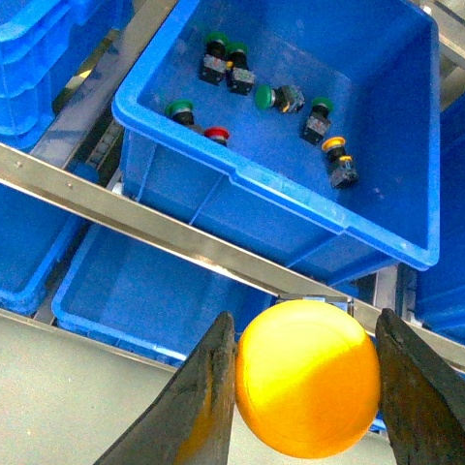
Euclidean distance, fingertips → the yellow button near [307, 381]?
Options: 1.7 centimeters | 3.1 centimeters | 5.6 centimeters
1.7 centimeters
